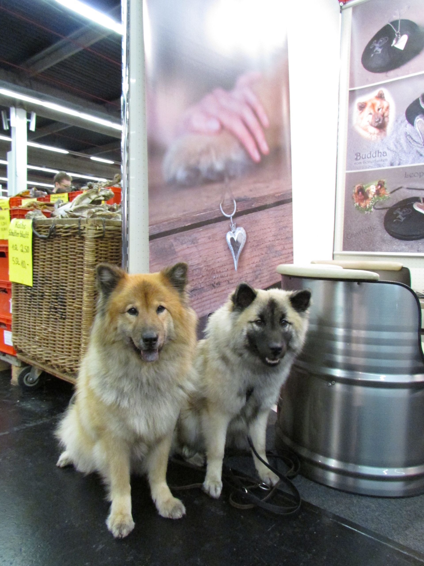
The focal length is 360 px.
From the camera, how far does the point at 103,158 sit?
13164mm

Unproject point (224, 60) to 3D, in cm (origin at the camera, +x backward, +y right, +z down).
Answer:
(-211, 7, -130)

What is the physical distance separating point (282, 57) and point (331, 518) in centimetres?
266

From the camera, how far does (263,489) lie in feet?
5.07

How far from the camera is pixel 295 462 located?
1.72m

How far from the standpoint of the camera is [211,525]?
1.33 m

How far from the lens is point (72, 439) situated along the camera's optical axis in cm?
157

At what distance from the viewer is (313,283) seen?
1663mm

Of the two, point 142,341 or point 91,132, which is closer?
point 142,341

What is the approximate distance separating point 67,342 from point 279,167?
1746 mm

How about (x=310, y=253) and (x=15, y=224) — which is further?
(x=310, y=253)

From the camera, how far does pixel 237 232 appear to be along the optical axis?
220cm

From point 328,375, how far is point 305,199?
4.89ft

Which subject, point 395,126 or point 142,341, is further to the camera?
point 395,126

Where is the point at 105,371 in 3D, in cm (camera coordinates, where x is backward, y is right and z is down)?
(-135, -40, 33)

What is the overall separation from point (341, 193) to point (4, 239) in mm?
2541

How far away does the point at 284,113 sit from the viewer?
248 centimetres

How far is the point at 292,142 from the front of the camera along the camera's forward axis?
101 inches

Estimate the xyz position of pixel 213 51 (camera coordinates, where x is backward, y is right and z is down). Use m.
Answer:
(-2.04, 0.01, -1.31)

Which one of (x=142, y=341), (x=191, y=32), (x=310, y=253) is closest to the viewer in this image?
(x=142, y=341)

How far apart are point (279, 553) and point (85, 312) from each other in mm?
1375

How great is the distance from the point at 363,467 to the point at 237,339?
78 cm

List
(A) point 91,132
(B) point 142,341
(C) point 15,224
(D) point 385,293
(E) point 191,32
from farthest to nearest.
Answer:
(A) point 91,132 → (C) point 15,224 → (E) point 191,32 → (D) point 385,293 → (B) point 142,341
